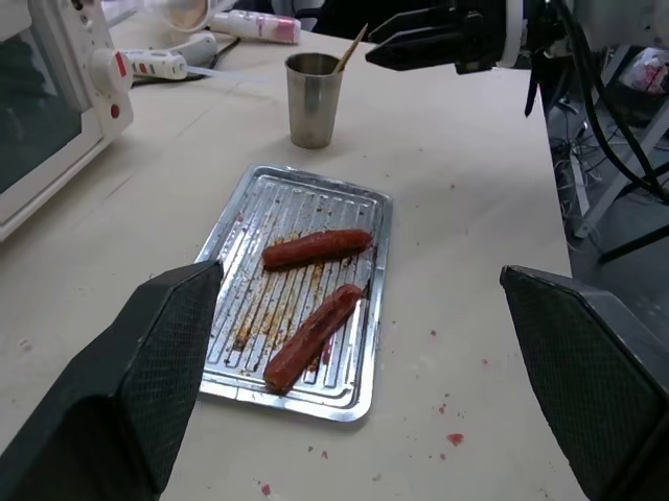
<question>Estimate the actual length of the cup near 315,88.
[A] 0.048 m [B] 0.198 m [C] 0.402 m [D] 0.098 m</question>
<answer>[D]</answer>
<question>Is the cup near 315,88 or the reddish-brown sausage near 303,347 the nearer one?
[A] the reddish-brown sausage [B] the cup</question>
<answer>[A]</answer>
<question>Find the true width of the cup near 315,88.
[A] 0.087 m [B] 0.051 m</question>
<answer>[B]</answer>
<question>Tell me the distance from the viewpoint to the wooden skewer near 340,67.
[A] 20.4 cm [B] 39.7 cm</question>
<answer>[B]</answer>
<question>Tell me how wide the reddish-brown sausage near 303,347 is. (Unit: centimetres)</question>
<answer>1.9 cm</answer>
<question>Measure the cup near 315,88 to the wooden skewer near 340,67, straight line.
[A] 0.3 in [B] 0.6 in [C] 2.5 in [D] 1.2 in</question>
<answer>[D]</answer>
